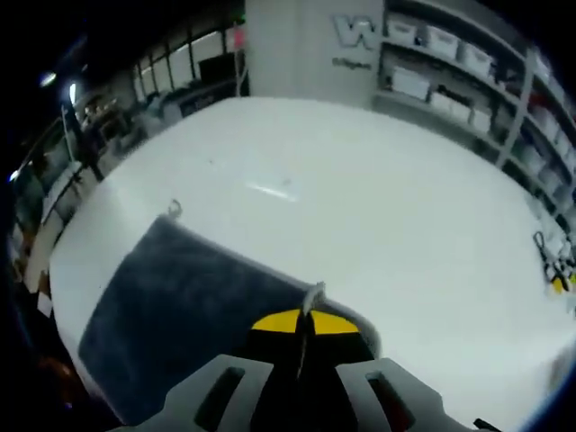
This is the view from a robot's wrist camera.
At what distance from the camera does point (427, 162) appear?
0.392 m.
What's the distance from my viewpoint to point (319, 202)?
0.287 m.
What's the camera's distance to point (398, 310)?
0.181 m.
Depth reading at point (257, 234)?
0.250 m.
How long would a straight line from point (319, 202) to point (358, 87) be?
2.388 m.
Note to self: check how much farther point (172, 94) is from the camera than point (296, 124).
1.032 m.
